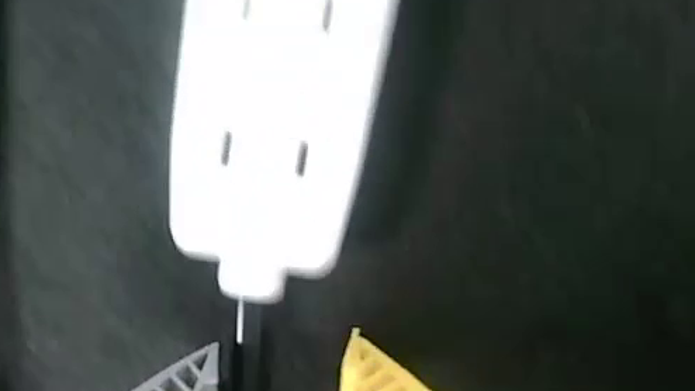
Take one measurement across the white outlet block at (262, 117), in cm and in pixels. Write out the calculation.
Real size ≈ 2.9 cm
Opposite edges: (174, 107), (369, 131)
Size in the image = √((369 - 174)² + (131 - 107)²) = 196 px
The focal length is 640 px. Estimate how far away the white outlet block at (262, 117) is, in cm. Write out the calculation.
Distance from the camera = focal length × real size / size in the image = 640 × 2.9 / 196 = 9.5 cm
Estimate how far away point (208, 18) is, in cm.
9.1
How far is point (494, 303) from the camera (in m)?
0.115
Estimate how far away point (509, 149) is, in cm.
10.8
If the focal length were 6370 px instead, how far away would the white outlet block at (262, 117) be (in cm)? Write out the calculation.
Distance from the camera = focal length × real size / size in the image = 6370 × 2.9 / 196 = 94.2 cm
